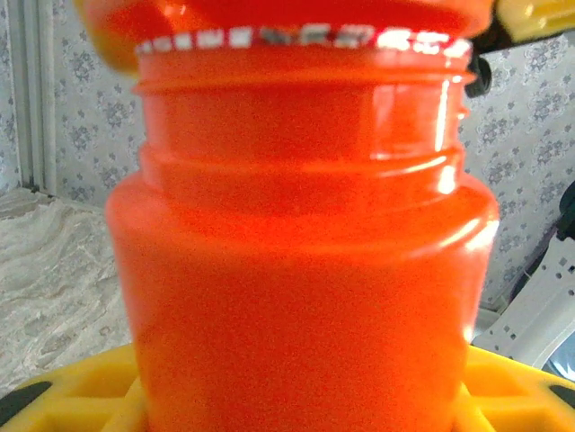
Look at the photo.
farther of the spot at pixel (121,380) and the spot at pixel (39,69):
spot at pixel (39,69)
farther from viewpoint the spot at pixel (286,373) vs the spot at pixel (12,328):
spot at pixel (12,328)
deeper object, the spot at pixel (551,312) vs the spot at pixel (449,274):
spot at pixel (551,312)
3D dist the spot at pixel (551,312) to the spot at pixel (39,69) (cm):
78.2
the spot at pixel (80,336) observed depth (cm):
44.2
Distance (the spot at pixel (80,336), the spot at pixel (449,274)) (cm):
51.0
